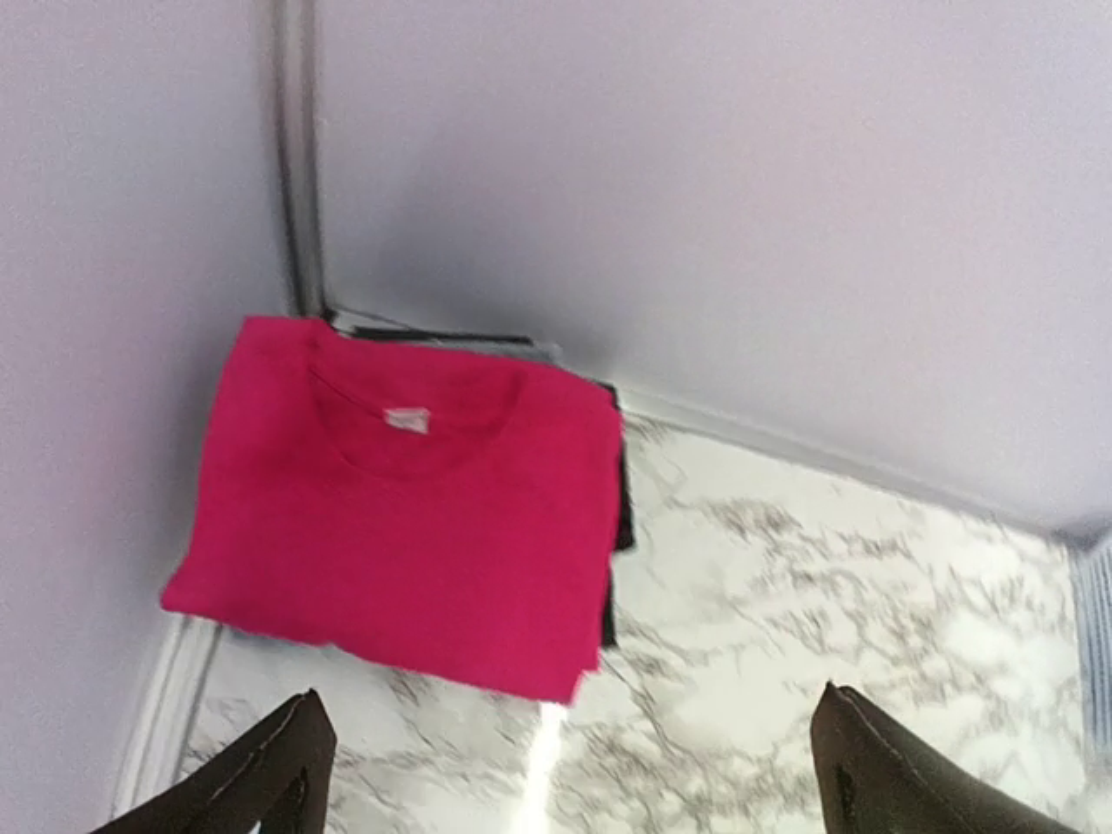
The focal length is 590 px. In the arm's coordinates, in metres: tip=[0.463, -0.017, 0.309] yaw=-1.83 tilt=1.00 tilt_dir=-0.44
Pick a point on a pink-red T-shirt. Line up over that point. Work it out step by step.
Pink-red T-shirt: pixel (407, 504)
Going straight down, the gripper lands at: (455, 741)
Offset right in the image: about -0.041 m
Offset up in the image: about 0.137 m
Image right, in the arm's axes = (cos(yaw), sin(yaw)) = (cos(-1.83), sin(-1.83)) = (-0.256, -0.967)
Image up, in the arm's axes = (-sin(yaw), cos(yaw)) = (0.967, -0.256)
Move = offset right * image right + offset up * image up = -0.041 * (-0.256, -0.967) + 0.137 * (0.967, -0.256) = (0.143, 0.005) m
Target = tip + move = (0.463, -0.017) + (0.143, 0.005) = (0.606, -0.012) m
Length of the move = sqrt(0.143^2 + 0.005^2) = 0.143 m
Lined up before the move (within 0.02 m)? 0.143 >= 0.02, so no
